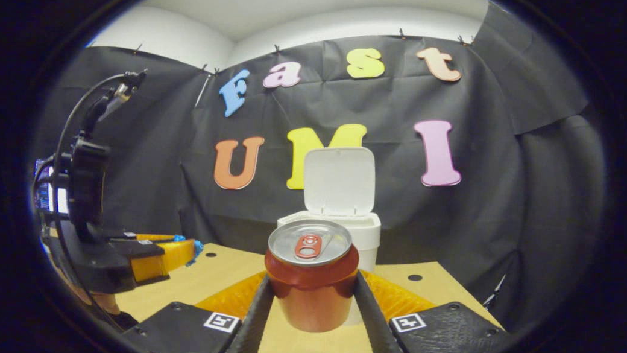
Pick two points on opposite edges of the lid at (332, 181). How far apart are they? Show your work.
Actual size ≈ 19.1 cm
Edges: (304, 181), (374, 181)
Size in the image = 374 - 304 = 70 px
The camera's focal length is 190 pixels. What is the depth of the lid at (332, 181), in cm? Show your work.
Distance from the camera = focal length * actual size / size in the image = 190 * 19.1 / 70 = 51.8 cm
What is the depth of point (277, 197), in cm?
85.2
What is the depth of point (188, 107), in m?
0.991
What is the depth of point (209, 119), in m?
1.019
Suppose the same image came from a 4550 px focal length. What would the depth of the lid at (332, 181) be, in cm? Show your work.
Distance from the camera = focal length * actual size / size in the image = 4550 * 19.1 / 70 = 1241.5 cm
